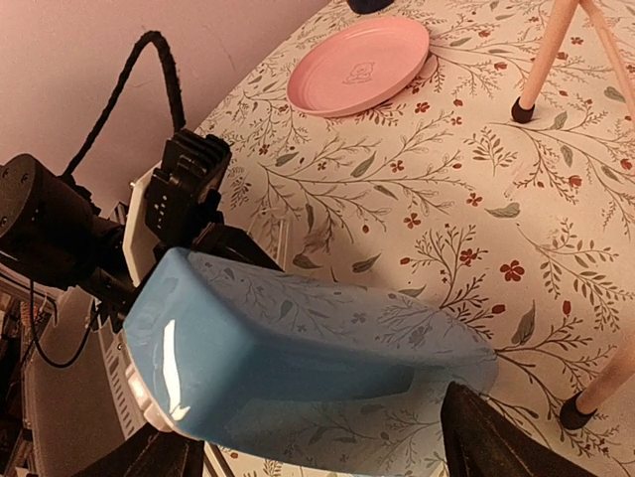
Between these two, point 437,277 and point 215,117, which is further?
point 215,117

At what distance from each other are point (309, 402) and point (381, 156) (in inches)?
11.28

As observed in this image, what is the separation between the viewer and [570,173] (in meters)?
0.215

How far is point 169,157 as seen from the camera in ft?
0.425

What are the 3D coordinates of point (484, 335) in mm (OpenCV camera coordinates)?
(112, 66, 203)

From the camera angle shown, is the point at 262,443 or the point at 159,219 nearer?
the point at 262,443

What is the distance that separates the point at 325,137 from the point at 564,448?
368mm

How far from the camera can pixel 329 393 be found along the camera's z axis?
71mm

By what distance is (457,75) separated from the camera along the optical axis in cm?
32.2

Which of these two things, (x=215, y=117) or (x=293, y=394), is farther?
(x=215, y=117)

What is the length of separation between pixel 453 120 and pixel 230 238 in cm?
23.6

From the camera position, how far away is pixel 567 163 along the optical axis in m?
0.220

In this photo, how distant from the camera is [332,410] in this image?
0.073 meters

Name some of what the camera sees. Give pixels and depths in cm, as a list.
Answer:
- blue bottle (299, 348): 6.2 cm

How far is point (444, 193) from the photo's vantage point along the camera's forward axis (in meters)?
0.268

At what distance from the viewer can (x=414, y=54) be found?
357 millimetres

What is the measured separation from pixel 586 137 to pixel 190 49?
0.653 metres

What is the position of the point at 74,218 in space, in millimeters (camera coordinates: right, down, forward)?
(-145, -11, 165)
